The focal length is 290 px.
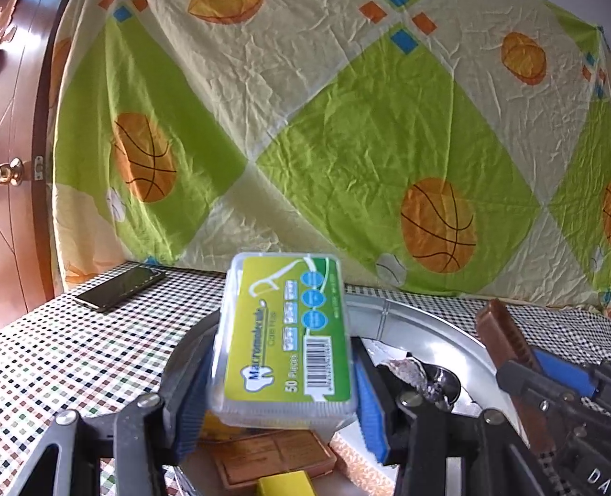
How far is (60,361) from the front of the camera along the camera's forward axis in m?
0.206

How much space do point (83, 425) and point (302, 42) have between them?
0.504 metres

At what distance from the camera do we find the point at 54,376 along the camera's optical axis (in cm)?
18.4

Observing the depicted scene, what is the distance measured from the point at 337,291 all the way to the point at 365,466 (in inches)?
4.63

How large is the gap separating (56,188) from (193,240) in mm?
320

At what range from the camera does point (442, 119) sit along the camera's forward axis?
404mm

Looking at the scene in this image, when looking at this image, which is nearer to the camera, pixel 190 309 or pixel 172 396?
pixel 172 396

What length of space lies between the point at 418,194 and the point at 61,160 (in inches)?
25.86

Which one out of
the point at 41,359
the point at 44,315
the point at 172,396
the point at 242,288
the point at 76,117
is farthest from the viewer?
the point at 76,117

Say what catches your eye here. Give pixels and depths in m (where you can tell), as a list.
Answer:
- checked tablecloth (26,372)
- green label (286,335): 0.103 m
- black phone (119,288): 0.381 m
- brown flat box (270,459): 0.144 m
- round metal tray (423,321): 0.279 m

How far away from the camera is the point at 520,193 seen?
425 mm

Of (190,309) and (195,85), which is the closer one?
(190,309)

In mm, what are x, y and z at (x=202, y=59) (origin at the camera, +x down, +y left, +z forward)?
(-316, 160, 388)

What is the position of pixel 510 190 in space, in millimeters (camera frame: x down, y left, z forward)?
(-109, -370, 425)

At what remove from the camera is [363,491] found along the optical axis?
0.449ft

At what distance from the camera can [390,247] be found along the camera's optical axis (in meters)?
0.475

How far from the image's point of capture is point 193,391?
3.14 inches

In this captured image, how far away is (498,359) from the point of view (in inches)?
5.16
